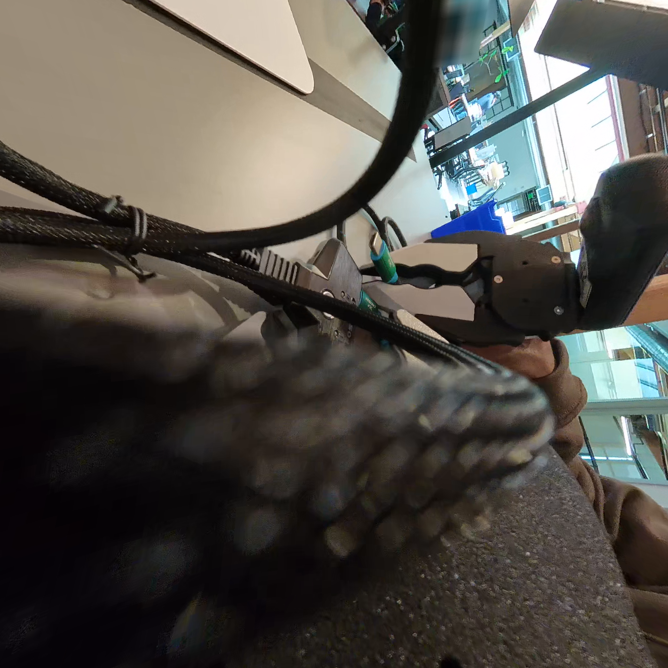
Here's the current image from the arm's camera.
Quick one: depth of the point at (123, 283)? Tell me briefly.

Approximately 10.2 cm.

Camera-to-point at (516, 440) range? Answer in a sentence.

It's roughly 6.8 cm from the lens.

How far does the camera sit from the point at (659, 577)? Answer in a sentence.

The camera is 27.9 cm from the point at (659, 577).

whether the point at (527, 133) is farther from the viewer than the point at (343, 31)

yes

